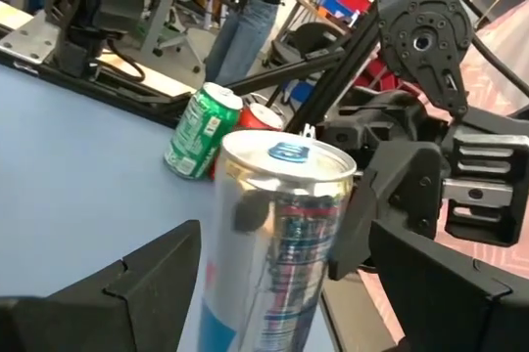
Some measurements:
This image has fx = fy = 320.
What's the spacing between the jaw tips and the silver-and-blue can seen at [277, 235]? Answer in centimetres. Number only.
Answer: 0.9
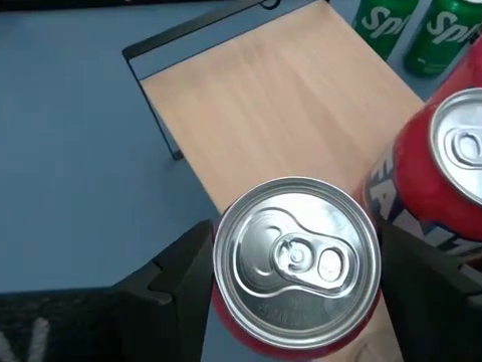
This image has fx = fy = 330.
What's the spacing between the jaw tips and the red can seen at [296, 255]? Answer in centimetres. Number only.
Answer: 1.3
